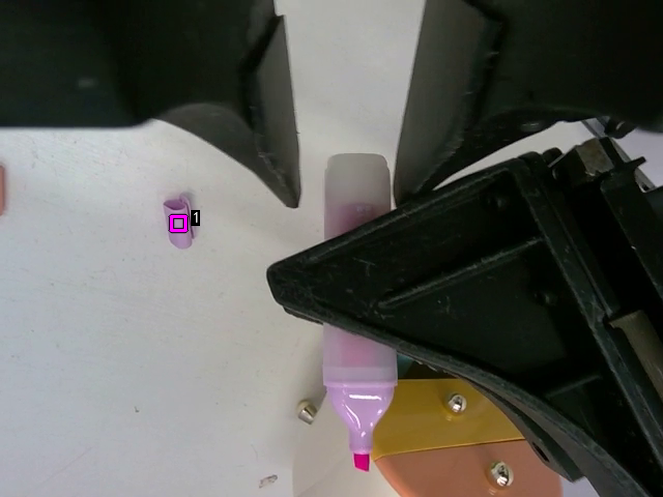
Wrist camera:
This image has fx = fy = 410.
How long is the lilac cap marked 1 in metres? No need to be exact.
0.04
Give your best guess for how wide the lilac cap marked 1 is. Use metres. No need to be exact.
0.02
